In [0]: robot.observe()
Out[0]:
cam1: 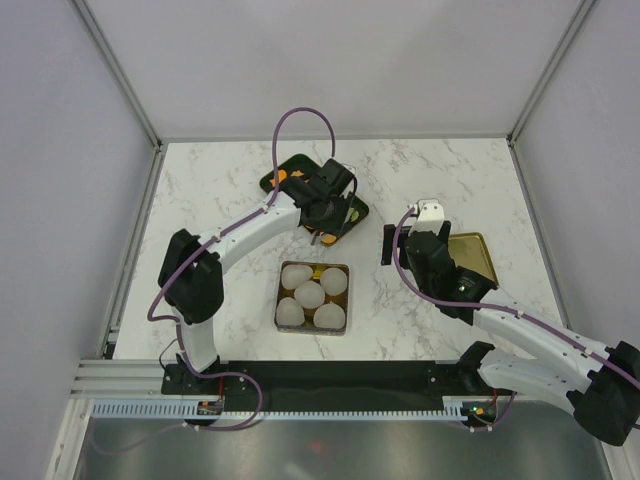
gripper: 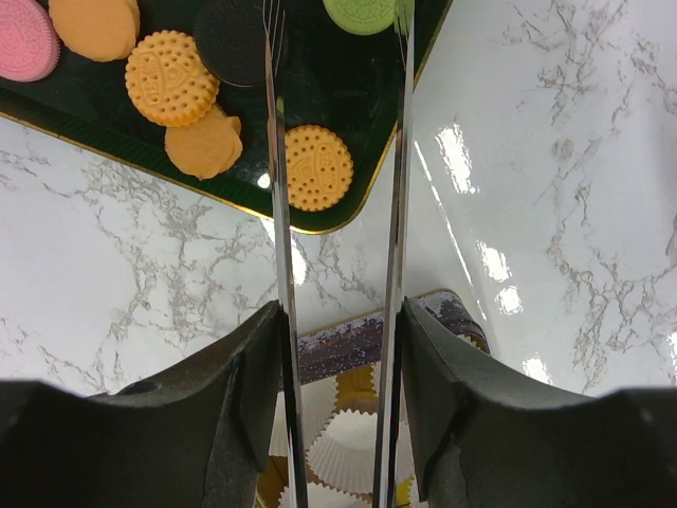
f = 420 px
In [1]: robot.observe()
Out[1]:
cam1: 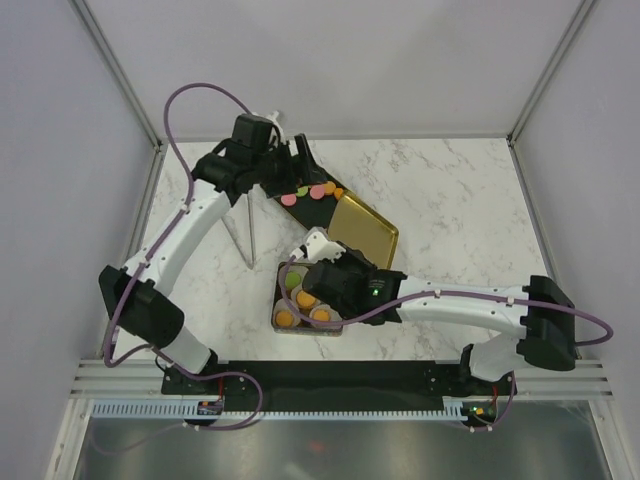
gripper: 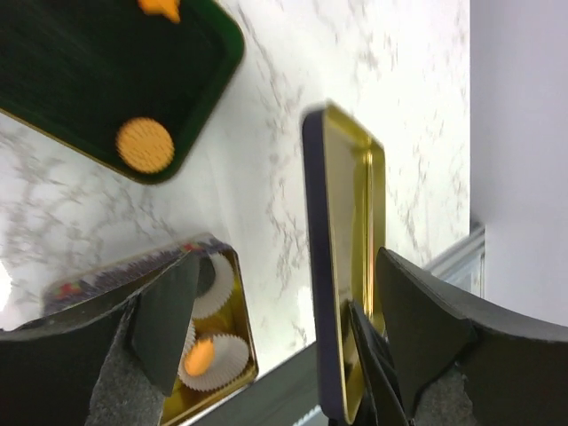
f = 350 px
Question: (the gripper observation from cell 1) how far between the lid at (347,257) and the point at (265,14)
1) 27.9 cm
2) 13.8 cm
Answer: 1) 27.9 cm

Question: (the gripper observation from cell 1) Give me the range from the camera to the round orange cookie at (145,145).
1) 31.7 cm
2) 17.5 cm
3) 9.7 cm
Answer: 1) 31.7 cm

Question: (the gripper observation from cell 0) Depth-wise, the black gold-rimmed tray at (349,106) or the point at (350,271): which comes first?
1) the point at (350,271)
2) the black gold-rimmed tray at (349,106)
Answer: 2) the black gold-rimmed tray at (349,106)

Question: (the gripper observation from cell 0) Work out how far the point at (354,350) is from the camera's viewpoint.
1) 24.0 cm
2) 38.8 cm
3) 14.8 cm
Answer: 1) 24.0 cm

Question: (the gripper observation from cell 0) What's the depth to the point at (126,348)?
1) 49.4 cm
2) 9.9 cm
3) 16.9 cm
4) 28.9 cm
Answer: 4) 28.9 cm

